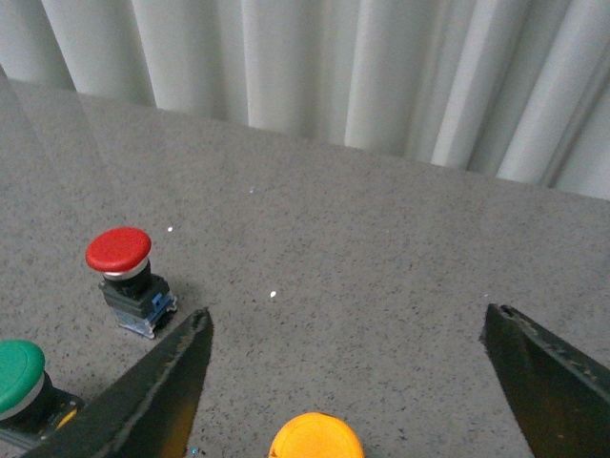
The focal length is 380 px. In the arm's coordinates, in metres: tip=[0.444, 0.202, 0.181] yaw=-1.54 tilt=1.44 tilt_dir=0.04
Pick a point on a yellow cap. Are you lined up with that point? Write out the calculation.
Yellow cap: pixel (315, 438)
Going straight down, the gripper lands at: (323, 453)
Error right in the image: about -0.004 m
Error up in the image: about 0.005 m
Image right, in the arm's axes = (cos(yaw), sin(yaw)) = (cos(-1.54), sin(-1.54)) = (0.031, -1.000)
Image up, in the arm's axes = (-sin(yaw), cos(yaw)) = (1.000, 0.031)
Move = error right * image right + error up * image up = -0.004 * (0.031, -1.000) + 0.005 * (1.000, 0.031) = (0.005, 0.004) m
Target = tip + move = (0.444, 0.202) + (0.005, 0.004) = (0.449, 0.206) m
Length of the move = sqrt(0.005^2 + 0.004^2) = 0.006 m
Lined up (within 0.02 m)? 0.006 < 0.02, so yes
